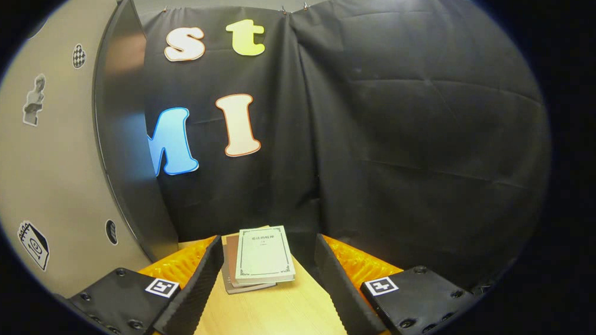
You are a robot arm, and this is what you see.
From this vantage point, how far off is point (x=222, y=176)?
30.4 in.

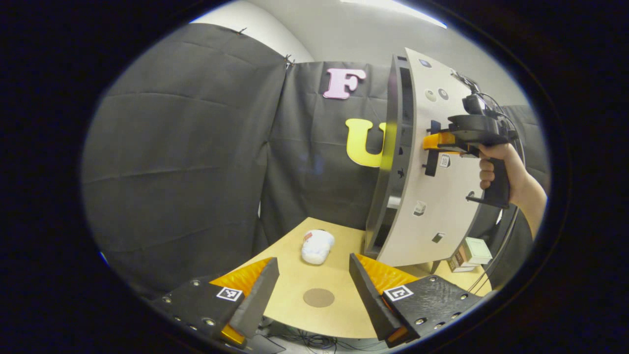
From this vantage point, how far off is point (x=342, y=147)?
37.8 in.

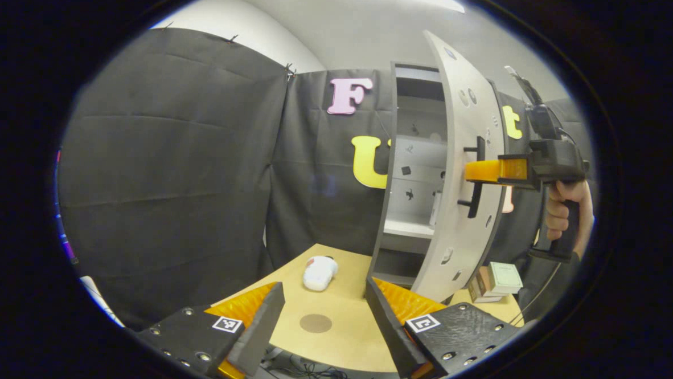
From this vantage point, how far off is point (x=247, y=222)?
41.2 in.

